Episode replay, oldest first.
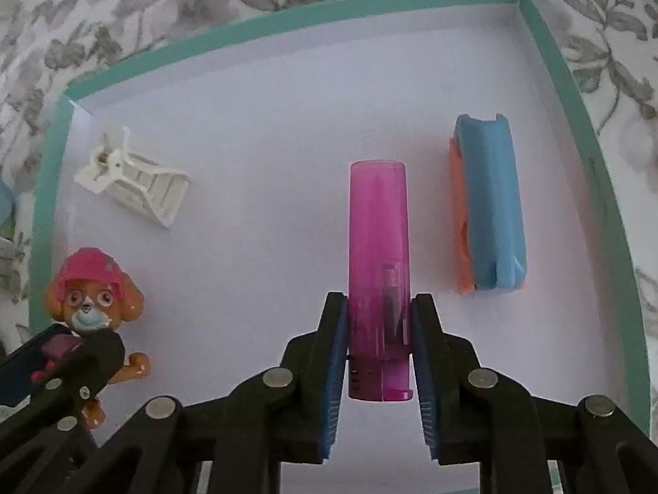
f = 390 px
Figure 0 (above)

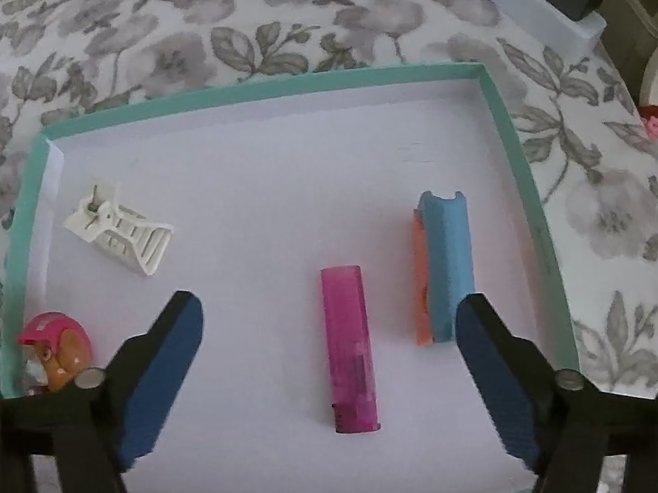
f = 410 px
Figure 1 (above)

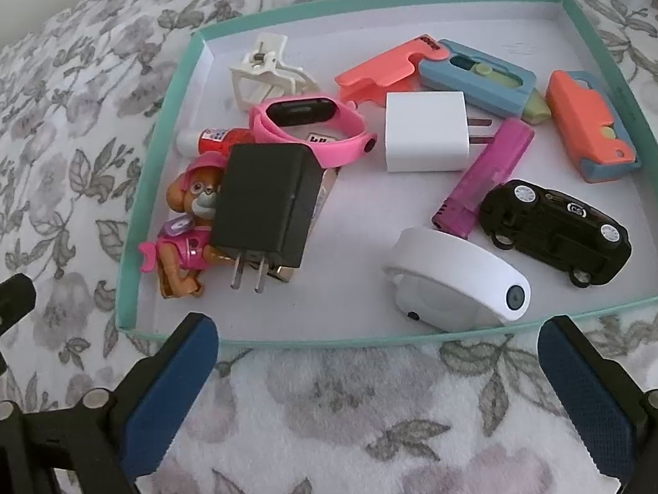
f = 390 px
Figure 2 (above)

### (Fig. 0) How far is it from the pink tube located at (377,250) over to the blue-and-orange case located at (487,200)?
4.2 cm

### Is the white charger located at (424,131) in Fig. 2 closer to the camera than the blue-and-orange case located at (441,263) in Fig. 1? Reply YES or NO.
NO

